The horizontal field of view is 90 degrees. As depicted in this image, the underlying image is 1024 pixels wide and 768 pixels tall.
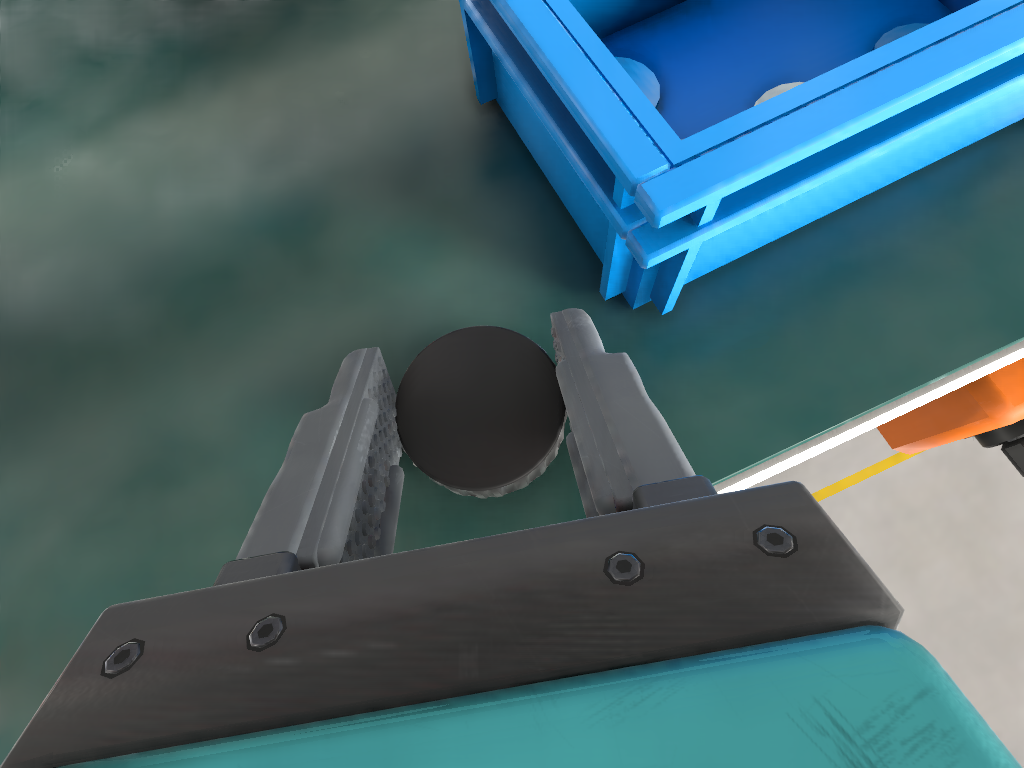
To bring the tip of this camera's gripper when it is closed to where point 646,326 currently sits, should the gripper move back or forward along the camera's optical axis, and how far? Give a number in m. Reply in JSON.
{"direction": "forward", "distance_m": 0.024}

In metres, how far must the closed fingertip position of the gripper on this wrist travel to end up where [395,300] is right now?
0.06

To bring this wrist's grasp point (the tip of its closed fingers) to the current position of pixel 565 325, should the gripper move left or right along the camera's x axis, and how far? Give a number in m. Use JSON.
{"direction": "right", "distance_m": 0.026}

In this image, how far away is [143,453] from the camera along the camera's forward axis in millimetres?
179

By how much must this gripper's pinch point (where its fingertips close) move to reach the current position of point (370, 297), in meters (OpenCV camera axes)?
(-0.042, -0.028, 0.038)

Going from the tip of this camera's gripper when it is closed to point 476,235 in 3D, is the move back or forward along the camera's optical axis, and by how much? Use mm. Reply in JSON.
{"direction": "forward", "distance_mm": 43}

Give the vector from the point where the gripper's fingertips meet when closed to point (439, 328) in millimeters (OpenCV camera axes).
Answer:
(-15, -16, 31)

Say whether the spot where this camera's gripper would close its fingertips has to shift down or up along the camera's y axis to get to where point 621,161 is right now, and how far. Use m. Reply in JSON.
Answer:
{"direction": "up", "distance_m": 0.046}

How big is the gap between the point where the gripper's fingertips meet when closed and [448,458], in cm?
2.8

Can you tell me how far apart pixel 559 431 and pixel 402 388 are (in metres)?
0.05

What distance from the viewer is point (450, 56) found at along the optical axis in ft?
0.75

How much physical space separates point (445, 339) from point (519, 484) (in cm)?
4.9

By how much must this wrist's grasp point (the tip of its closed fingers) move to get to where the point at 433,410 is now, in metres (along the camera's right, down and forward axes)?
(-0.011, 0.012, -0.005)

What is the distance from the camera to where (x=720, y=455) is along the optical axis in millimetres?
161

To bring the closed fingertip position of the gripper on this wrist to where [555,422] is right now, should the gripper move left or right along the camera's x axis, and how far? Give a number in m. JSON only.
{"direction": "right", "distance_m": 0.024}

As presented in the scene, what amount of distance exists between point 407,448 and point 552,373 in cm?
4.7

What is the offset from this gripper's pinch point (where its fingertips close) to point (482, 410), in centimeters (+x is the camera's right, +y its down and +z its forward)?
(0.3, 1.2, -0.7)

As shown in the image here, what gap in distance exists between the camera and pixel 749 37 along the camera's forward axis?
209 mm

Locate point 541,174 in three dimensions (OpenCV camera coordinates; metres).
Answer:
(0.012, -0.083, 0.202)

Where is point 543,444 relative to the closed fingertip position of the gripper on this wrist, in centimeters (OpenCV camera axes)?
(2.0, 2.1, -1.2)
